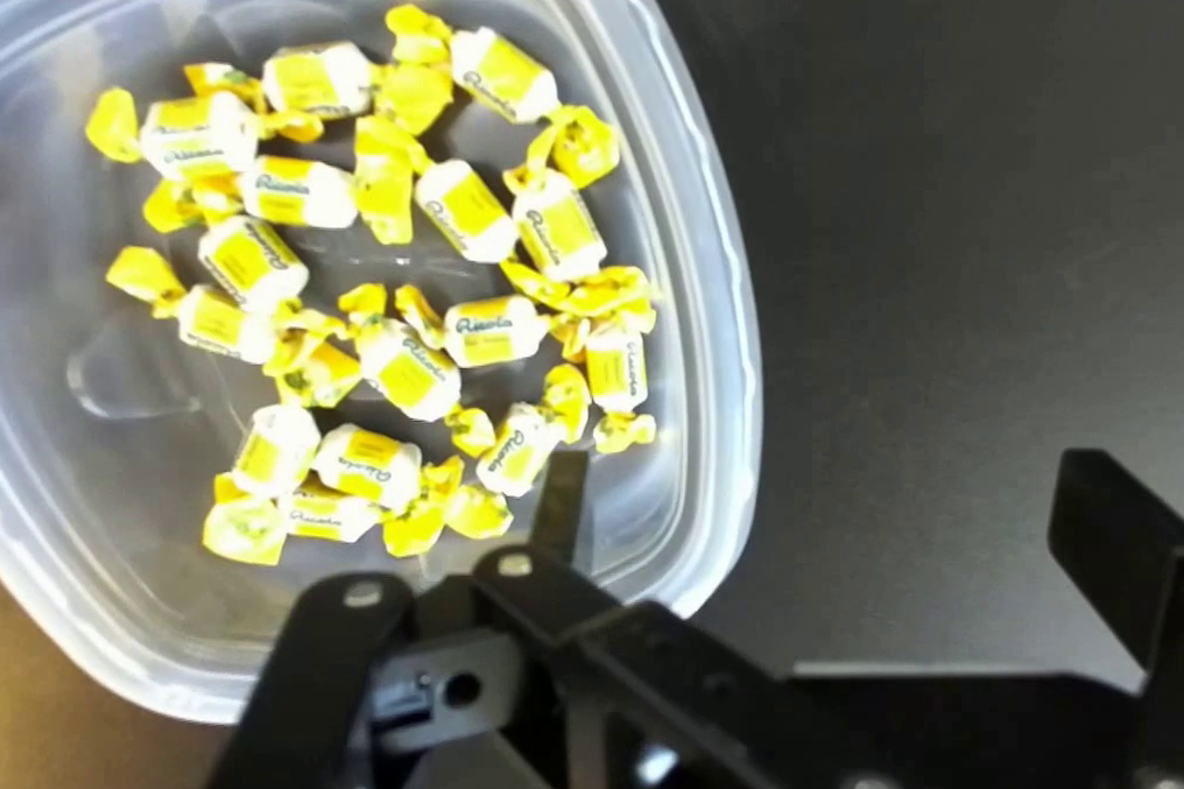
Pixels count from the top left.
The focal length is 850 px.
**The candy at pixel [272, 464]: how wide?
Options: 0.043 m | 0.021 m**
0.021 m

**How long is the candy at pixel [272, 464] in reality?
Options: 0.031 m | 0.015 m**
0.031 m

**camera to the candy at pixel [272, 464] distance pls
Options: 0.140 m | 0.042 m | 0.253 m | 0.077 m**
0.253 m

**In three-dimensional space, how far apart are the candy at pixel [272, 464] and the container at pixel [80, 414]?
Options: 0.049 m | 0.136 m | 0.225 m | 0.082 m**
0.049 m

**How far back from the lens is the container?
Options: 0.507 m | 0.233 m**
0.233 m

